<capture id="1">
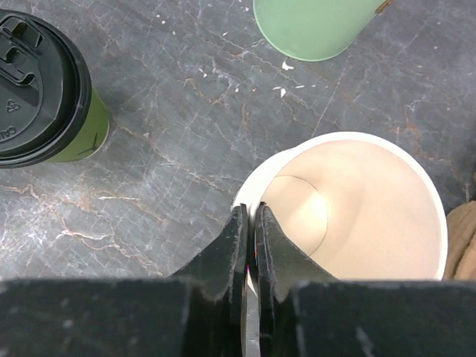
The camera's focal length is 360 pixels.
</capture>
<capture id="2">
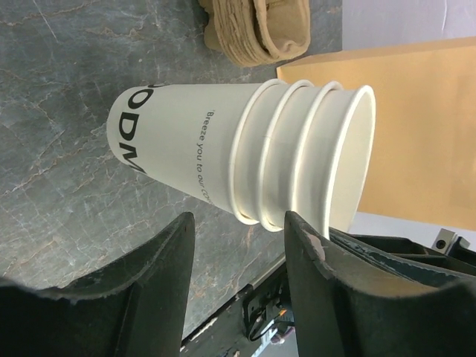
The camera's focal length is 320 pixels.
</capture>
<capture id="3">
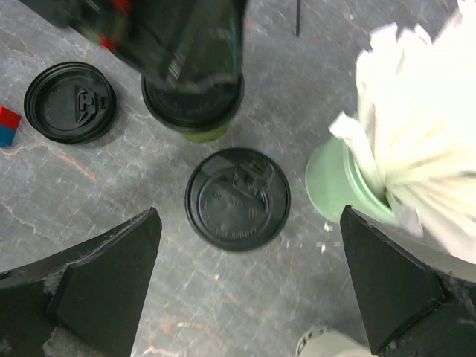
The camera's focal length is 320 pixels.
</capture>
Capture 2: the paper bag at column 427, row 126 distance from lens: 36 centimetres
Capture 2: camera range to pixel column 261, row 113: 15 centimetres
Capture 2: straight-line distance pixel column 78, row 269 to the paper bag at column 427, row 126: 38 centimetres
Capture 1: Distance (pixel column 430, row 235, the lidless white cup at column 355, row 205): 4 centimetres
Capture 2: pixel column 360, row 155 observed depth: 20 centimetres
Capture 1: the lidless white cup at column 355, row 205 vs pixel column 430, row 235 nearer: Pixel column 430, row 235
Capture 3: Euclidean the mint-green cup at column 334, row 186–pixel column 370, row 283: 18 centimetres
